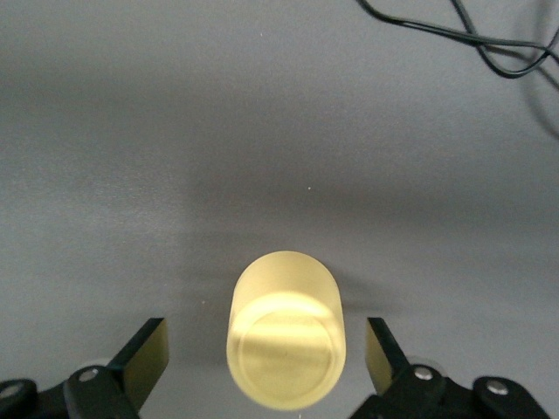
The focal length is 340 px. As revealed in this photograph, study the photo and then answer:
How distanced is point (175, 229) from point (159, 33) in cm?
14.0

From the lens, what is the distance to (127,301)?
24.0 cm

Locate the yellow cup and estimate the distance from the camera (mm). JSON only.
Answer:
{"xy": [284, 340], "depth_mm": 155}

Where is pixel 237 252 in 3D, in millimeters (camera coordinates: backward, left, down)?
(-240, 32, 30)

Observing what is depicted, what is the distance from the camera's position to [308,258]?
22.5 cm

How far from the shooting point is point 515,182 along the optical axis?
0.239 m

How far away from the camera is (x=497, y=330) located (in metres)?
0.239

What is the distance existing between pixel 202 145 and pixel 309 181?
80 mm

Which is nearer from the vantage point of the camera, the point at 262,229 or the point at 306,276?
the point at 306,276

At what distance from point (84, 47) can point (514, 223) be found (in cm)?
33.2

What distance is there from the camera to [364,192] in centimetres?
23.9

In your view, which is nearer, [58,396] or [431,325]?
[58,396]

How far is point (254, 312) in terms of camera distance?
15.9 centimetres

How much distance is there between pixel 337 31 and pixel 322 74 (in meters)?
0.033

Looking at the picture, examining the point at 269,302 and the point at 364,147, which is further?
the point at 364,147

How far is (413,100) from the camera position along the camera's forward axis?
0.239 m

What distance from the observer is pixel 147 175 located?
240 mm

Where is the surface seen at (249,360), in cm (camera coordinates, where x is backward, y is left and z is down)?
(-15.5, 1.5, 6.9)
